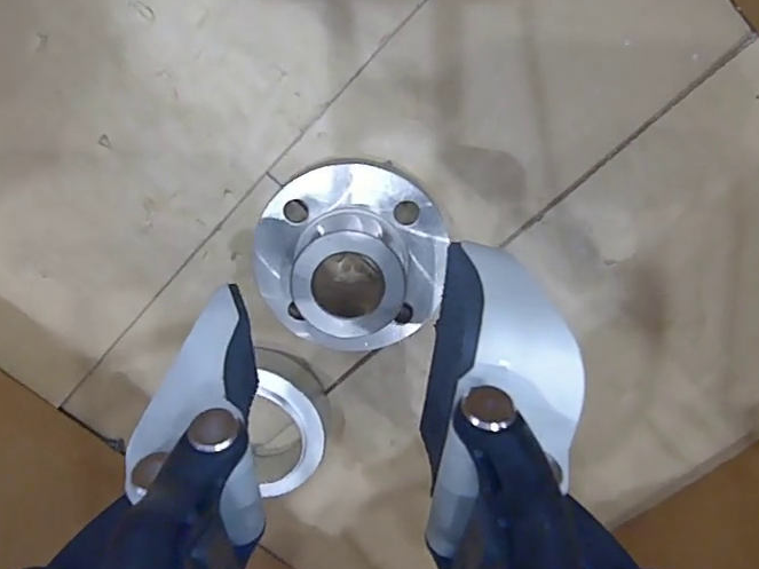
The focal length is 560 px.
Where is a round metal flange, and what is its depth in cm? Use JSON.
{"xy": [349, 268], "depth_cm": 16.0}
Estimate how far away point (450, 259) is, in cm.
12.0
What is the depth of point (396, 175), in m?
0.152
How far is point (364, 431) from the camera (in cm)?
19.2
